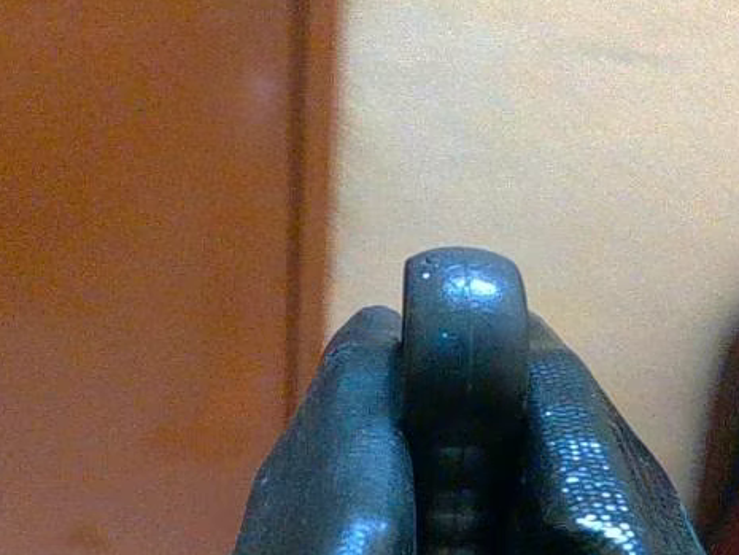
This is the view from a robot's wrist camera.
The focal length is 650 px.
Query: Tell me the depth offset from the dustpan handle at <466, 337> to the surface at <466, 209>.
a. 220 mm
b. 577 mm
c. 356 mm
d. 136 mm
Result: b. 577 mm
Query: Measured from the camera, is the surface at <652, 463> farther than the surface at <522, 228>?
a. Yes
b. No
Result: b. No
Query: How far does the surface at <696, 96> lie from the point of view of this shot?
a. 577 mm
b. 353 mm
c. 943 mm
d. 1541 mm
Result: a. 577 mm
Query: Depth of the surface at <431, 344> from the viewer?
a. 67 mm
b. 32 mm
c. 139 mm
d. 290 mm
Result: a. 67 mm
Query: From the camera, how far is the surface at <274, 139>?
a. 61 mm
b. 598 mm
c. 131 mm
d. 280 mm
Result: b. 598 mm
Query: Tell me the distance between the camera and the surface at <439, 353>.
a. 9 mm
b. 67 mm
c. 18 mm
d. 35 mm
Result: b. 67 mm
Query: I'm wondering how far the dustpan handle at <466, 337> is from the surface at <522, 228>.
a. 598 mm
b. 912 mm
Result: a. 598 mm
